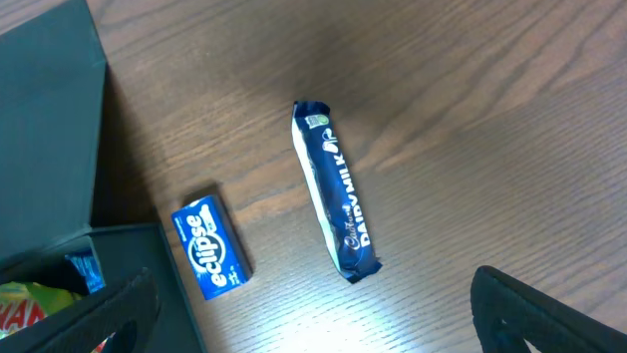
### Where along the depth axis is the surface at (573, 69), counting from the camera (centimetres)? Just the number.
26.1

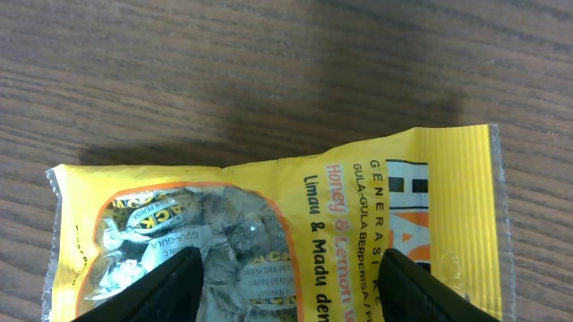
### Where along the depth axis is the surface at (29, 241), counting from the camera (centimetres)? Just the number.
13.0

